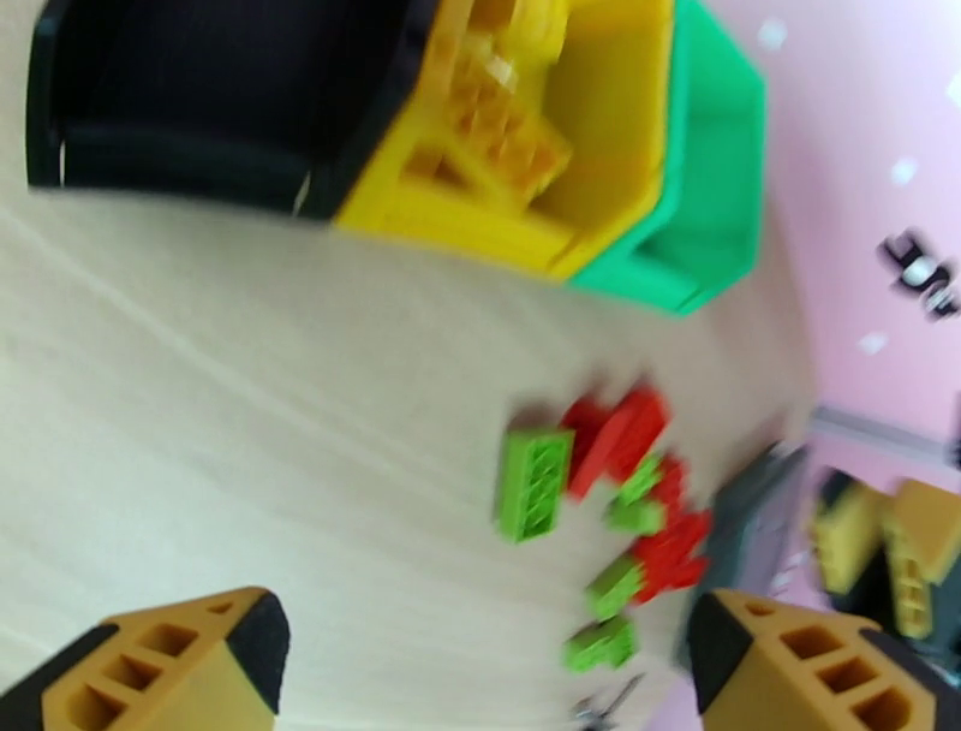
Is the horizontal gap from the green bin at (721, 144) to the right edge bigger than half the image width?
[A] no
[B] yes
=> [A] no
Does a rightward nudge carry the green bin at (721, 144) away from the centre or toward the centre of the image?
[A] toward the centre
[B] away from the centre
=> [B] away from the centre
